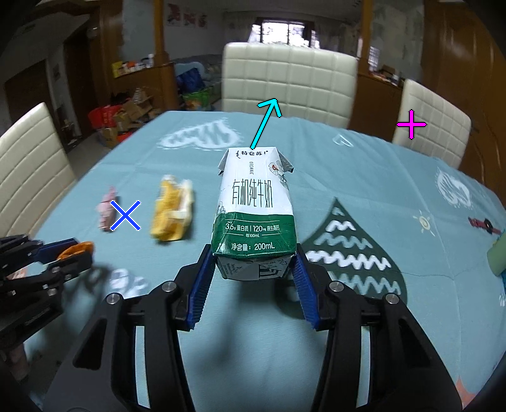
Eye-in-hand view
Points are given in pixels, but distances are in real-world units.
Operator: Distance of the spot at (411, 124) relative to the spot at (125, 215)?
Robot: 769 mm.
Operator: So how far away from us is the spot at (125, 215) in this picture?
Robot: 209 mm.
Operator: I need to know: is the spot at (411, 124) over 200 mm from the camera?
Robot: Yep.
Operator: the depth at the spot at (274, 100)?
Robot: 509 mm.
